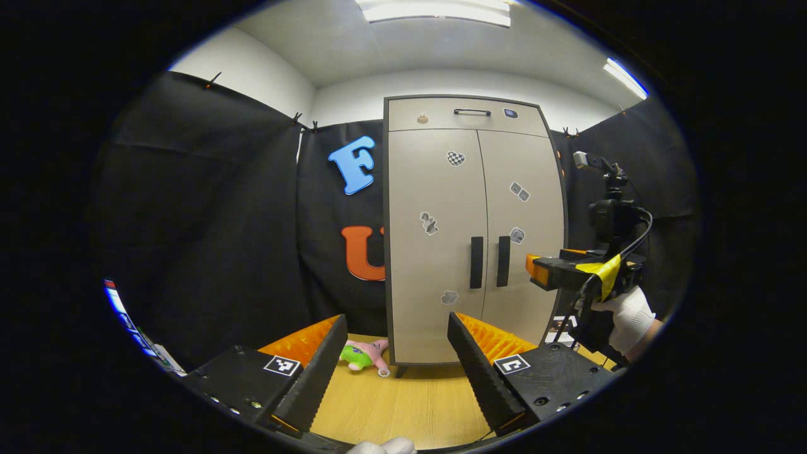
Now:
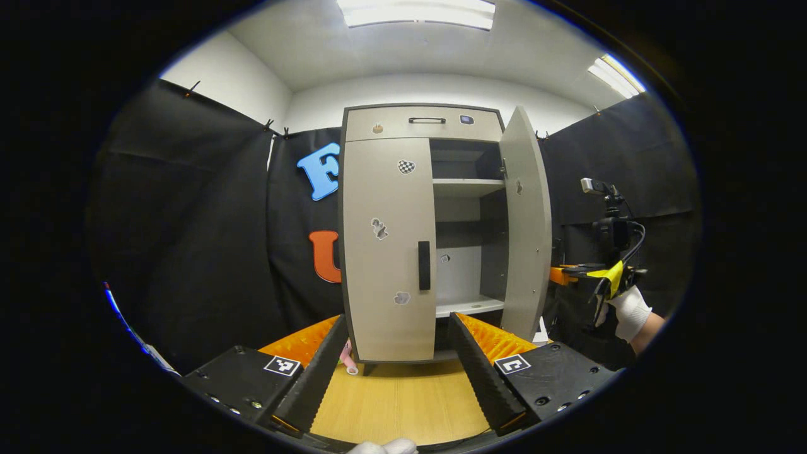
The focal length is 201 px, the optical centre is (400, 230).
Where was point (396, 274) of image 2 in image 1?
[445, 272]
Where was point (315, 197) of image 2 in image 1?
[348, 191]
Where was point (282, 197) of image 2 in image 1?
[313, 192]
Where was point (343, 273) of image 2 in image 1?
[388, 271]
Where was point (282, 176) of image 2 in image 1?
[312, 170]
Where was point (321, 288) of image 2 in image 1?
[353, 286]
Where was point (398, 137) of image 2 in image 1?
[444, 128]
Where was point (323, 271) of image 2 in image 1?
[356, 268]
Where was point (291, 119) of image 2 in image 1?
[318, 114]
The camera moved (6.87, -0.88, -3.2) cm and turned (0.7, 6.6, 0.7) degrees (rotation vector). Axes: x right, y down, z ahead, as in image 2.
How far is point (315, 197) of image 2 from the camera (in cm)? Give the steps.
Match in image 1: (348, 191)
Lens distortion: too large to triangulate
Depth by eye: about 94.0 cm
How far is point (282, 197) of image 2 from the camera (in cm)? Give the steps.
Match in image 1: (313, 192)
Lens distortion: too large to triangulate
Depth by eye: about 90.7 cm
